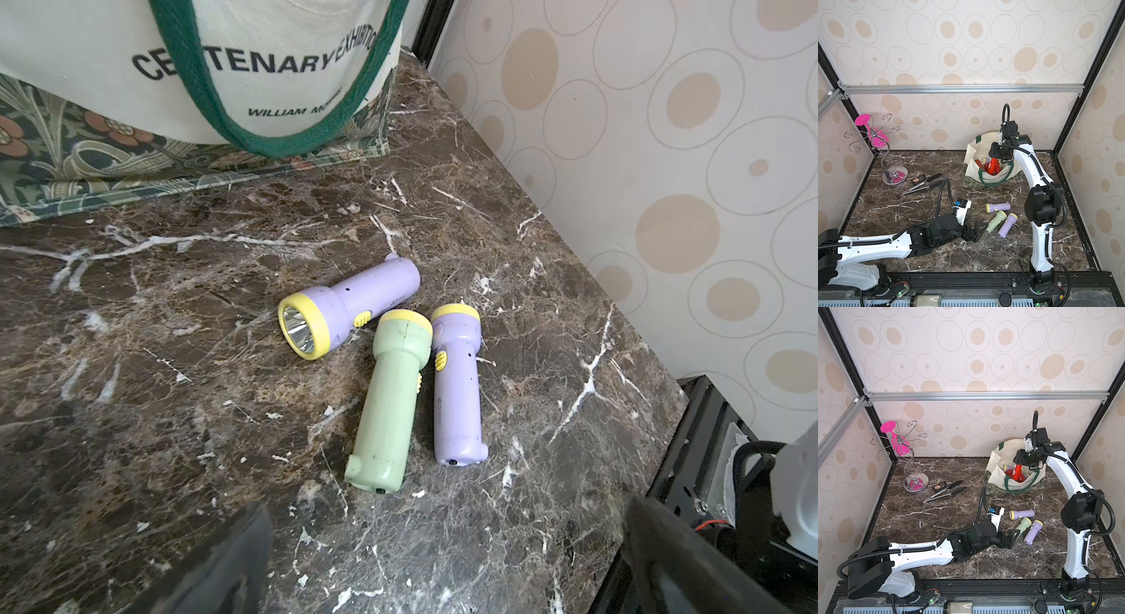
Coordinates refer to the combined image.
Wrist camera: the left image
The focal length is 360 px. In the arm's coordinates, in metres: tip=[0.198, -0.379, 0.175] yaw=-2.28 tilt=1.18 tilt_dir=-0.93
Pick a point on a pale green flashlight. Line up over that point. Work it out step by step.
Pale green flashlight: at (389, 403)
Where the gripper would land: (316, 572)
Error right in the image ≈ 0.022 m
Error up in the image ≈ 0.090 m
Image right, in the arm's axes = (cos(yaw), sin(yaw)) = (cos(-2.28), sin(-2.28)) = (-0.651, -0.759)
Image up, in the arm's axes = (-sin(yaw), cos(yaw)) = (0.759, -0.651)
Move = error right * image right + error up * image up = 0.022 * (-0.651, -0.759) + 0.090 * (0.759, -0.651) = (0.054, -0.075) m
Goal = tip + move = (0.198, -0.379) + (0.054, -0.075) = (0.252, -0.454) m
Length of the move = sqrt(0.054^2 + (-0.075)^2) = 0.092 m
Lined up before moving (within 0.02 m)? 0.092 >= 0.02, so no
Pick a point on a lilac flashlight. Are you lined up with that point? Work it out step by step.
Lilac flashlight: at (455, 380)
Where the gripper would land: (316, 572)
Error right in the image ≈ 0.074 m
Error up in the image ≈ 0.118 m
Image right, in the arm's axes = (cos(yaw), sin(yaw)) = (cos(-2.28), sin(-2.28)) = (-0.651, -0.759)
Image up, in the arm's axes = (-sin(yaw), cos(yaw)) = (0.759, -0.651)
Move = error right * image right + error up * image up = 0.074 * (-0.651, -0.759) + 0.118 * (0.759, -0.651) = (0.041, -0.133) m
Goal = tip + move = (0.198, -0.379) + (0.041, -0.133) = (0.239, -0.512) m
Length of the move = sqrt(0.041^2 + (-0.133)^2) = 0.139 m
Lined up (within 0.02 m)? 0.139 >= 0.02, so no
